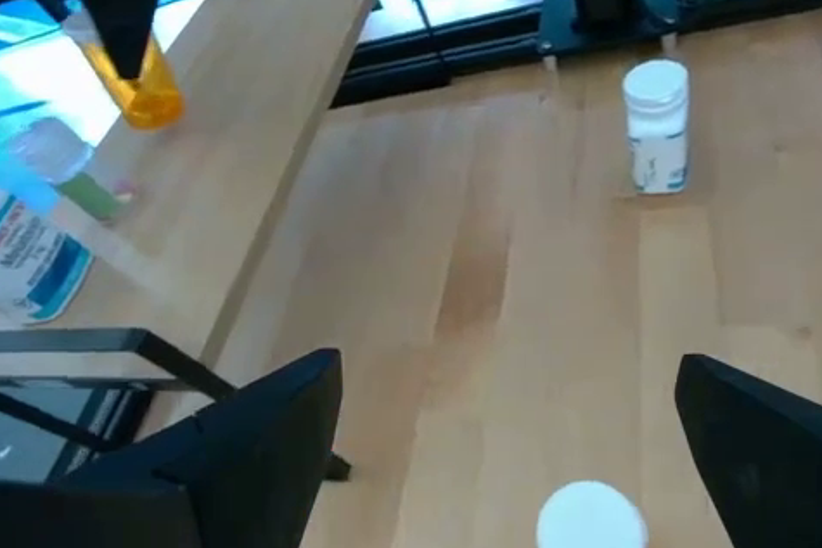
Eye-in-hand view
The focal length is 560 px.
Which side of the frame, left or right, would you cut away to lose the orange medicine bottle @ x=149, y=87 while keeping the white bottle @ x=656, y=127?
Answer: Left
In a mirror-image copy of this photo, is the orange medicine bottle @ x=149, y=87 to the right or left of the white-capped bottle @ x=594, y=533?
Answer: Right
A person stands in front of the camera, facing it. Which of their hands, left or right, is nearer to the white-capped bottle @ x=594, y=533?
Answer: Left
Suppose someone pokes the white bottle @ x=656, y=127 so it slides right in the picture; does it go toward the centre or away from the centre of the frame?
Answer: Away from the centre
